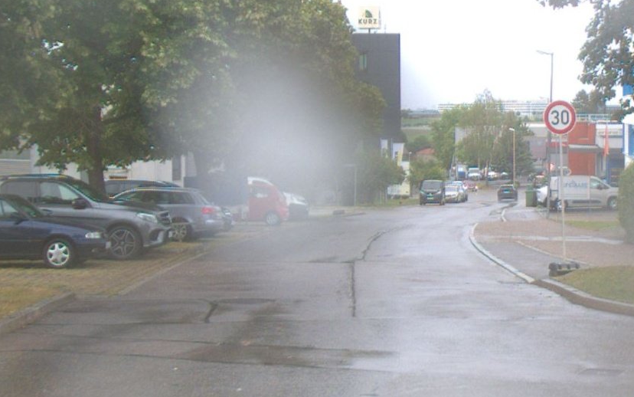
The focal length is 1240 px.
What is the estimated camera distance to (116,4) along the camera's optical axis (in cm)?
2812

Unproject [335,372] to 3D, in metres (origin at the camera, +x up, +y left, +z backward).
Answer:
(-1.32, -0.16, -9.90)

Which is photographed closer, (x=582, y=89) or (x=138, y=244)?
(x=582, y=89)

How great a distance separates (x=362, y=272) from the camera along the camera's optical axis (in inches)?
900

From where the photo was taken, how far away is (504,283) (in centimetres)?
2009

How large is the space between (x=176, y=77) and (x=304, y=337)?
14902 mm

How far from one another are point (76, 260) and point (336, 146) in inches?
1125

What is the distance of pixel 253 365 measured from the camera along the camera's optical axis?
34.0ft

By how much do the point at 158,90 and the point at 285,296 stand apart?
394 inches

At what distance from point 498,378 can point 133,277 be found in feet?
45.8

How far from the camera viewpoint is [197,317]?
1517cm

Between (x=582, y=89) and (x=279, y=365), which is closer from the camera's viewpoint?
(x=279, y=365)

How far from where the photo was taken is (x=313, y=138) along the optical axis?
2054 inches

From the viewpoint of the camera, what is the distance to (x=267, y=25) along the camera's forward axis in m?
29.6

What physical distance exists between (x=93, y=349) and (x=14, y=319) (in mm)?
2321

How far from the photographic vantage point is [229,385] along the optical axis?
30.8 feet

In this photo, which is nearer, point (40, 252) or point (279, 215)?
point (40, 252)

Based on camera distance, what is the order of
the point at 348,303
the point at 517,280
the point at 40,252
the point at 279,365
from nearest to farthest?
the point at 279,365
the point at 348,303
the point at 517,280
the point at 40,252

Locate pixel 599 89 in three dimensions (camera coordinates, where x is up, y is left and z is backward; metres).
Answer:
(1.50, -4.08, -17.54)

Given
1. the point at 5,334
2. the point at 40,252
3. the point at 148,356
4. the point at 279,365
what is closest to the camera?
the point at 279,365

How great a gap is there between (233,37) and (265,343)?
1673 cm

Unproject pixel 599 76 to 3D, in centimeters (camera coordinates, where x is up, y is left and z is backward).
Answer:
(170, -413, -1780)

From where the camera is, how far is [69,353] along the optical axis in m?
11.8
